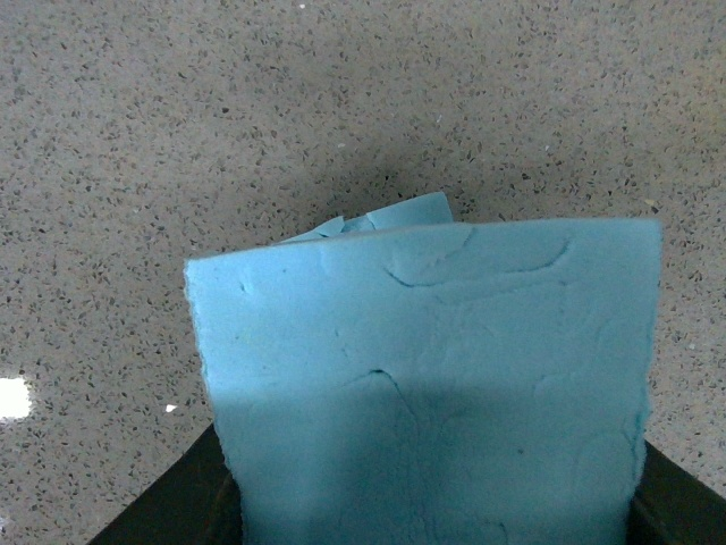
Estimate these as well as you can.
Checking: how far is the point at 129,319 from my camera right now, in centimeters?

The depth is 20.3 cm.

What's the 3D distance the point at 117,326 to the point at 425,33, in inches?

roughly 7.6 in

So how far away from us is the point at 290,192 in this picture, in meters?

Depth: 0.206 m.

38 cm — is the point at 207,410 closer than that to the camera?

Yes.

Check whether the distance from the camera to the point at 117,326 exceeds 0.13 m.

Yes.

